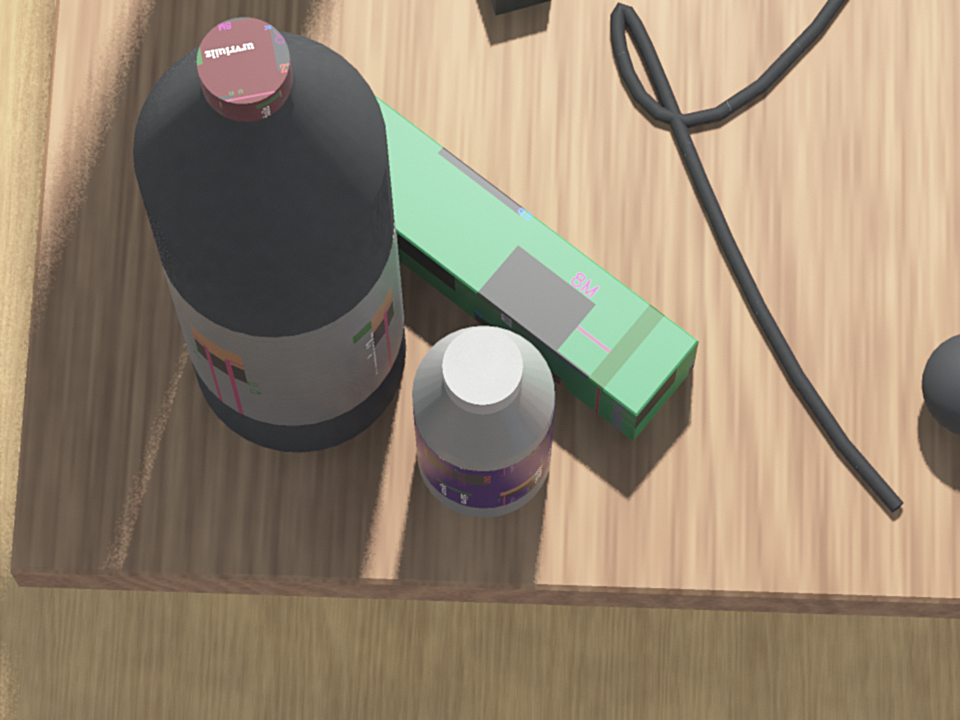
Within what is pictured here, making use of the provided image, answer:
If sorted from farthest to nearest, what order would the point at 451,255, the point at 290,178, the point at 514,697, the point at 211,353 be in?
the point at 514,697 > the point at 451,255 > the point at 211,353 > the point at 290,178

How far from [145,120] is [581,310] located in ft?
0.84

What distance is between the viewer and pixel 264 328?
1.19 meters

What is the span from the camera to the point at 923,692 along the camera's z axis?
7.292 ft

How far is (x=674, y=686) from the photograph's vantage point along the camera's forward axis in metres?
2.23

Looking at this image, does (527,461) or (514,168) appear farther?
(514,168)

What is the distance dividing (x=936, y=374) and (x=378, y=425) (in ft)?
0.75

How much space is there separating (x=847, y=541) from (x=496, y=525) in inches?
5.60

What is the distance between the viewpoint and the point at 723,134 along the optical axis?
1383 mm

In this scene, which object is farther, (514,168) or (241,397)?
(514,168)

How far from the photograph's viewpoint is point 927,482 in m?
1.34

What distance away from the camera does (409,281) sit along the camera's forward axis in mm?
1364

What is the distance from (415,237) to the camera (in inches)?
52.37

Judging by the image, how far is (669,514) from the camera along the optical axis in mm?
1334

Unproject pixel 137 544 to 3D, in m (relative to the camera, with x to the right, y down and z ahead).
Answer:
(-0.139, 0.075, 1.332)

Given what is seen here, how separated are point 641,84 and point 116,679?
96.1cm

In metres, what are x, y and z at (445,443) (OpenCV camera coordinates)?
(-0.013, 0.032, 1.253)
